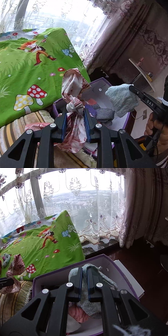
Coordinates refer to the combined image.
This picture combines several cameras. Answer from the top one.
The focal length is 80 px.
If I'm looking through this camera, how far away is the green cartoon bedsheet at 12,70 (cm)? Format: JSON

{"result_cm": 20.5}

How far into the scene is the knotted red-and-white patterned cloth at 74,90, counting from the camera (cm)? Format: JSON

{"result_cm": 12.2}

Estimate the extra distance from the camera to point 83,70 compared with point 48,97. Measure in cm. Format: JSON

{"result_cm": 15.1}

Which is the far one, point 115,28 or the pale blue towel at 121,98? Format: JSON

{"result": "point 115,28"}

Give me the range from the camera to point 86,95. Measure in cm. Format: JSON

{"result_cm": 43.6}

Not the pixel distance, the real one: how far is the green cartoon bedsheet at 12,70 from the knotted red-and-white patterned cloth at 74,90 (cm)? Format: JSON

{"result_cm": 27.3}

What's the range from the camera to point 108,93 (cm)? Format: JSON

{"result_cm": 25.8}

